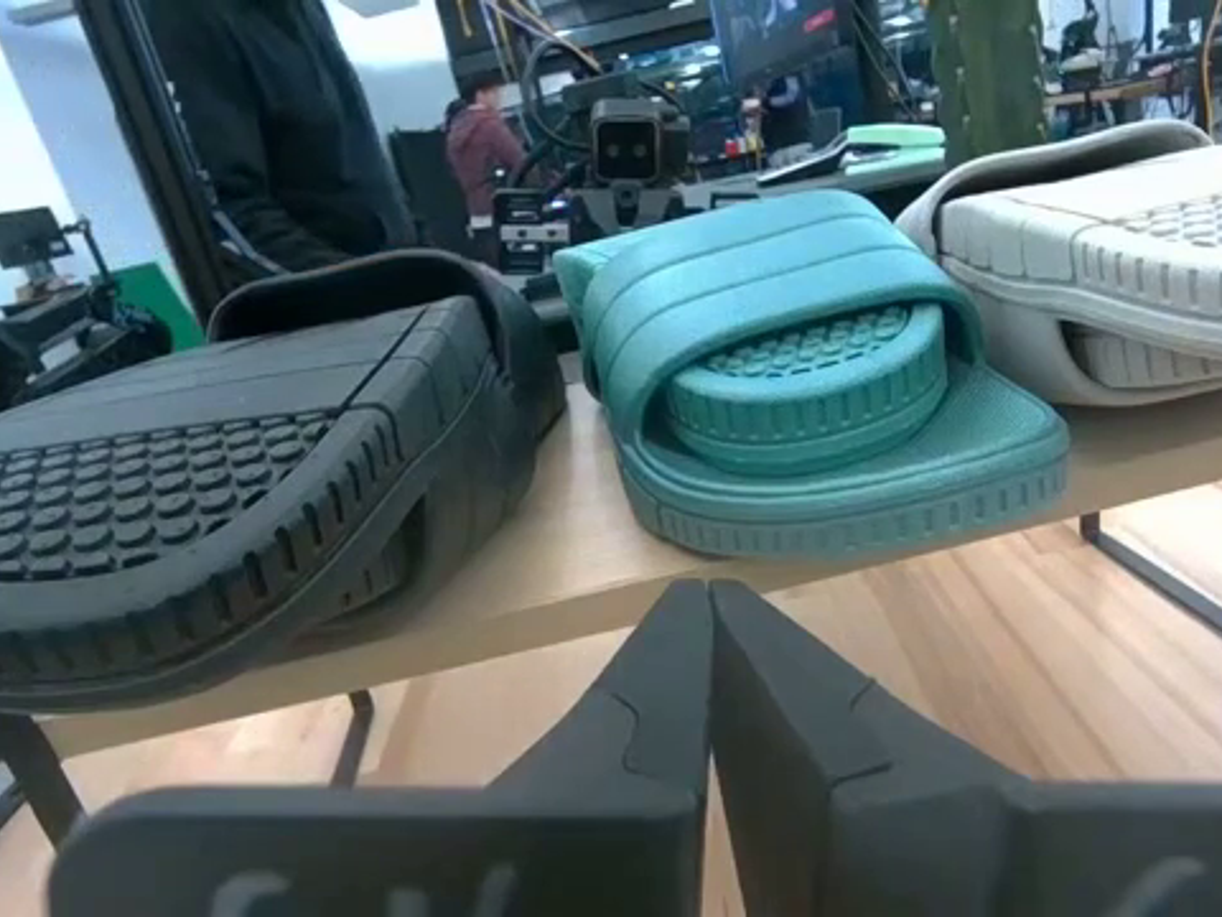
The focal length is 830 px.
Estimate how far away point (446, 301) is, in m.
0.25
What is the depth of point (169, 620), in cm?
11.5
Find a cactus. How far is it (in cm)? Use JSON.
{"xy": [991, 72], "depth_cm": 53.8}
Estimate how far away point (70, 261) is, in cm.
389.1
